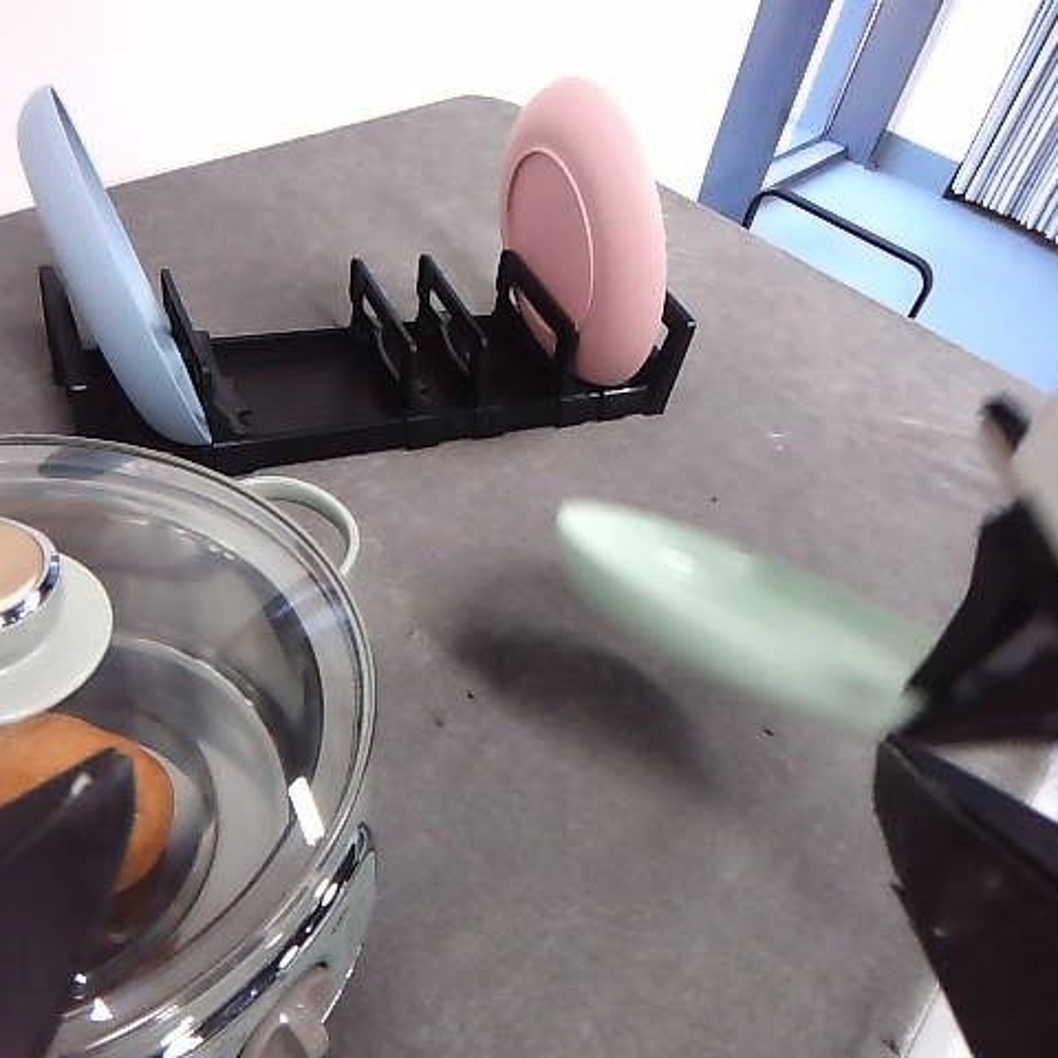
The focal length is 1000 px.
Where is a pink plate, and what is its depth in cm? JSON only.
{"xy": [583, 214], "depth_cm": 61.7}
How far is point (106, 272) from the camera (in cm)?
48.2
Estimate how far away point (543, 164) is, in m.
0.65
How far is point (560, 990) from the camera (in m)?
0.43
